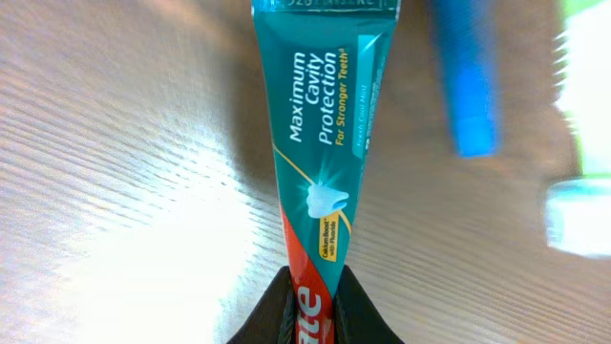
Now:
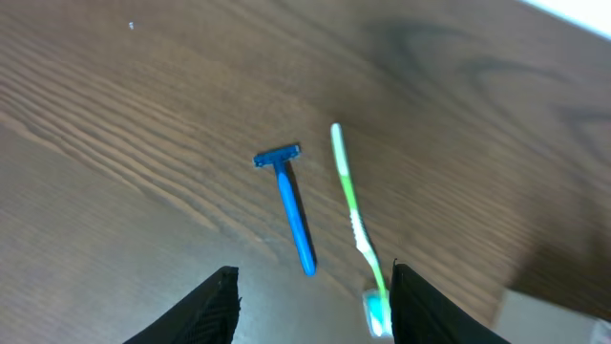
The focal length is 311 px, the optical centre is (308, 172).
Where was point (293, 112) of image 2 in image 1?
out of view
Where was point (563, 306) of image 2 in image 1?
out of view
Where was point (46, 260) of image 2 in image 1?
out of view
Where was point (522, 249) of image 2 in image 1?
out of view
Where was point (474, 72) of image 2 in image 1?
out of view
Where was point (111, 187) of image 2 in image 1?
out of view
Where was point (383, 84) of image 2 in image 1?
out of view
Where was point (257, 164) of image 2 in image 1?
out of view
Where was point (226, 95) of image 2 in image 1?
out of view
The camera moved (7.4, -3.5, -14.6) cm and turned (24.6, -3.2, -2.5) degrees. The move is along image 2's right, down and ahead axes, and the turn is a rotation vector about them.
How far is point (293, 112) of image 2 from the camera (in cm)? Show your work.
In image 1: out of view, so can't triangulate
Depth ~ 29.8 cm
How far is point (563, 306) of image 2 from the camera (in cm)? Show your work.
In image 1: out of view, so can't triangulate
Depth ~ 28.0 cm
